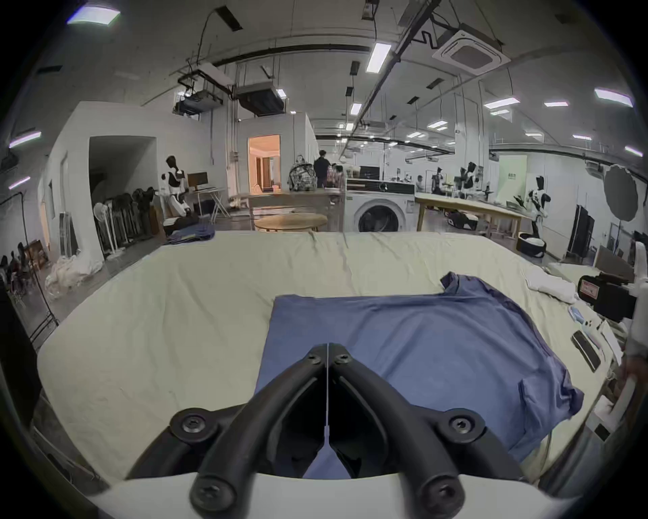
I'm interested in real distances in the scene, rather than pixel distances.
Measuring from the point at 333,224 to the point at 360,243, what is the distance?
38.06 inches

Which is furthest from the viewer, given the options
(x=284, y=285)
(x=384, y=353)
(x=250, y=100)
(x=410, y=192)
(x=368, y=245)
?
(x=250, y=100)

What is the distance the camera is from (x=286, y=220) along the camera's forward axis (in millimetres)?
1876

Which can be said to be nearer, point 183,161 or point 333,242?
point 333,242

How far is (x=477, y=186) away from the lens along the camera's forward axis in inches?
125.37

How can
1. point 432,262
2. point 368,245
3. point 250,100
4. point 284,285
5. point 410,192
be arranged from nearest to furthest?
point 284,285, point 432,262, point 368,245, point 410,192, point 250,100

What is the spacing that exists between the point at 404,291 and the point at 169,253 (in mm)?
946

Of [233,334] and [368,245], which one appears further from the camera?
[368,245]

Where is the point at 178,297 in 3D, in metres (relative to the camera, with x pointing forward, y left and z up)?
(0.426, 0.404, -0.102)

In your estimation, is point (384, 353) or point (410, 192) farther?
point (410, 192)

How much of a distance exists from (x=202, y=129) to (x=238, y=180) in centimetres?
222.4

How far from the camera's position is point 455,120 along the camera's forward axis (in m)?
4.644

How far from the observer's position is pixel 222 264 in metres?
0.617

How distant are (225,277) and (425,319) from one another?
0.560m

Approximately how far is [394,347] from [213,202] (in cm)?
577.9

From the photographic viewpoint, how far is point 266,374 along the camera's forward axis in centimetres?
27.0

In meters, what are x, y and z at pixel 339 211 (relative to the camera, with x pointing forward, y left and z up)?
(1.596, -0.131, 0.410)

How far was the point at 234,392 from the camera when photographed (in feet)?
0.756

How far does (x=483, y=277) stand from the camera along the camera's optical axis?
534mm

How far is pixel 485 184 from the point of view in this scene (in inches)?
187.54

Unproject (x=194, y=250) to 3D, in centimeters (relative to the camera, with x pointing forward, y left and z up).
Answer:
(72.9, 57.5, 4.2)

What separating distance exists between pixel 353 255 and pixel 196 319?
21.83 inches

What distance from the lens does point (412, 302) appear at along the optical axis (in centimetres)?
43.7
